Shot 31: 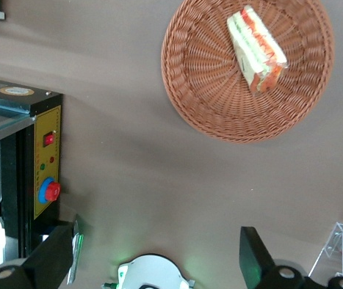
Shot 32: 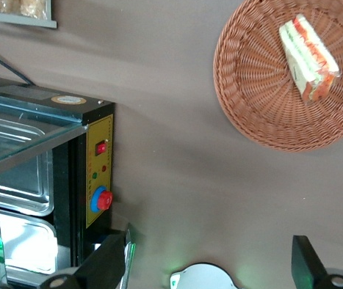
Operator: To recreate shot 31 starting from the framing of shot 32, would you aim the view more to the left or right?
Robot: right
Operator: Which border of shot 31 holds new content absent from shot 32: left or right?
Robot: right
